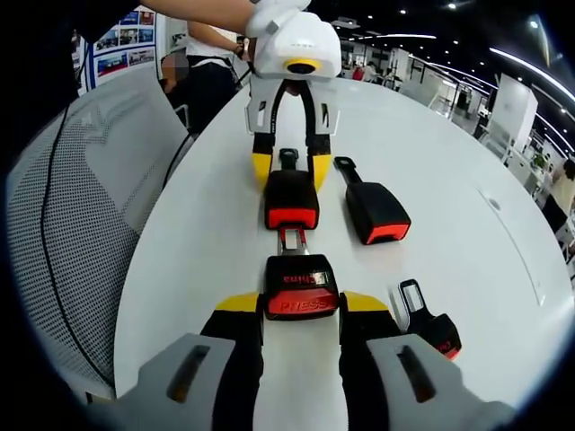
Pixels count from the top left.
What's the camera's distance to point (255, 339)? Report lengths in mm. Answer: 69 mm.
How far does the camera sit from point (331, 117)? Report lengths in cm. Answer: 18.7 cm.
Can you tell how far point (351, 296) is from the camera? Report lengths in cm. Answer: 10.3 cm.
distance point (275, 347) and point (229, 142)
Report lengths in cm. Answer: 33.6 cm.
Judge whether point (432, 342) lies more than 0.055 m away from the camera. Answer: Yes.
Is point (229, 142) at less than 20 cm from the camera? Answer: No.
